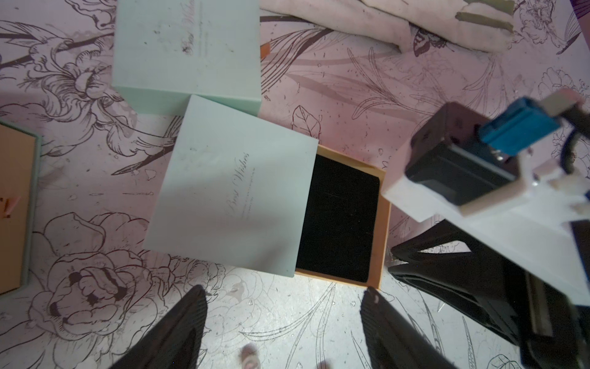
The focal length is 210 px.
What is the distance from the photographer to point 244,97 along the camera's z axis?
14.2 centimetres

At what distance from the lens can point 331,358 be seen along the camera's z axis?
17.1 cm

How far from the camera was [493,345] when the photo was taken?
0.710 ft

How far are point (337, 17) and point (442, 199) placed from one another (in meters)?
0.194

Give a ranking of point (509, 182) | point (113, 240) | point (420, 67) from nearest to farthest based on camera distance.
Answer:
point (509, 182) → point (113, 240) → point (420, 67)

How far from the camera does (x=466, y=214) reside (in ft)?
0.297

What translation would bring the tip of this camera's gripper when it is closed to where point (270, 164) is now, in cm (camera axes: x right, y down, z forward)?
(-1.0, -6.1, 4.6)

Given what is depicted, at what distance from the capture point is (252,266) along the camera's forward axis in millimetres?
129

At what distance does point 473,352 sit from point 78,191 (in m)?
0.372

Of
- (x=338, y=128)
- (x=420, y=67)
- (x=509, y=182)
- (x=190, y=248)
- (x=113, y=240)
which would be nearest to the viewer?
(x=509, y=182)

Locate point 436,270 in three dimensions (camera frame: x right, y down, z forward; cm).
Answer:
(10.6, 5.9, 14.4)

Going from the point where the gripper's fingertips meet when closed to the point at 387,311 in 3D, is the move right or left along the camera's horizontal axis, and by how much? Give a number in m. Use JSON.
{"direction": "right", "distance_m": 0.037}

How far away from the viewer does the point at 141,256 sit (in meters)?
0.144

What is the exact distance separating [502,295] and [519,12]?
1.413ft

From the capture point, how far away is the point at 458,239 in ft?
0.488

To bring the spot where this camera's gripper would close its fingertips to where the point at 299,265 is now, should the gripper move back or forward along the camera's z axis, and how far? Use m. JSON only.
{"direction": "forward", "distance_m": 0.058}

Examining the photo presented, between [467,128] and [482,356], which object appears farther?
[482,356]

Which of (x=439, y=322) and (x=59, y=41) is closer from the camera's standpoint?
(x=59, y=41)

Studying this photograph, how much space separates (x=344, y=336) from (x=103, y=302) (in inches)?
7.17

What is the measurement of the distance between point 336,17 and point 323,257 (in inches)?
8.31

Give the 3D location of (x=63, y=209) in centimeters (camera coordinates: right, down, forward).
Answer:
(-14.6, 1.7, 13.6)

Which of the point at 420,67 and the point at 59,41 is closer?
the point at 59,41

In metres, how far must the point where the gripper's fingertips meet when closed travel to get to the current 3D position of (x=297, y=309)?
0.088

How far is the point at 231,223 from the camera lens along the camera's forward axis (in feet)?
0.423

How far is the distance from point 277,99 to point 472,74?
0.268 m

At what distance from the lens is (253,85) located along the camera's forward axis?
5.71 inches

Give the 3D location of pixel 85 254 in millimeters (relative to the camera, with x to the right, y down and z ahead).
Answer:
(-131, 45, 136)
